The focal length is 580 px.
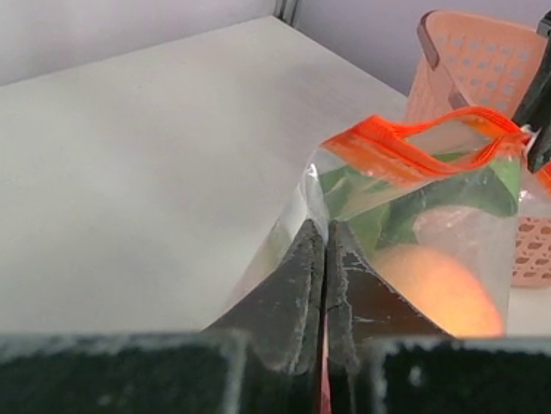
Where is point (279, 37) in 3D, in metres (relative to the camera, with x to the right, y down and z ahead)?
(0.006, -0.260, 0.867)

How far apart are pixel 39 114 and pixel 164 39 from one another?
9.72 inches

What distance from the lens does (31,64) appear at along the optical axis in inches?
26.37

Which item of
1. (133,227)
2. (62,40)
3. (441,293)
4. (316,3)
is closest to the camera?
(441,293)

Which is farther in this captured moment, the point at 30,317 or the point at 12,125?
the point at 12,125

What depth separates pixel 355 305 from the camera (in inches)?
3.56

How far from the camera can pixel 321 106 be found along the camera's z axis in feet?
2.447

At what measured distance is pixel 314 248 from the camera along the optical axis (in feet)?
0.404

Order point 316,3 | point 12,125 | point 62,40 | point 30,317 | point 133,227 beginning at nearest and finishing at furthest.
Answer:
point 30,317, point 133,227, point 12,125, point 62,40, point 316,3

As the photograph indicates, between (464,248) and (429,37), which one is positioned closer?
(464,248)

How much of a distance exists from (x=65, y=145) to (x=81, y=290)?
0.607ft

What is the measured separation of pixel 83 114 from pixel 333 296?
58.8 centimetres

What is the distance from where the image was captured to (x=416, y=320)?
0.276 ft

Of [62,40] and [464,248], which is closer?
[464,248]

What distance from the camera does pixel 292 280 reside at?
0.103m

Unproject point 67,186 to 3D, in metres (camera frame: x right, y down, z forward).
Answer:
(-0.190, -0.020, 0.548)

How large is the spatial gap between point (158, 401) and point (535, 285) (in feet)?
1.975

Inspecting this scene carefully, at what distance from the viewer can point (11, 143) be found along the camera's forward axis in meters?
0.575

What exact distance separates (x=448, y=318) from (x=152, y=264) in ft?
1.143

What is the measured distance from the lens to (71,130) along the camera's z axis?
0.609 metres

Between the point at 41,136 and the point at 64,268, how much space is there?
0.176 metres

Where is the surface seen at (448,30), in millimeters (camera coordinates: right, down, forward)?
(195, -199, 619)

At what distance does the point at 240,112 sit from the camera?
697mm
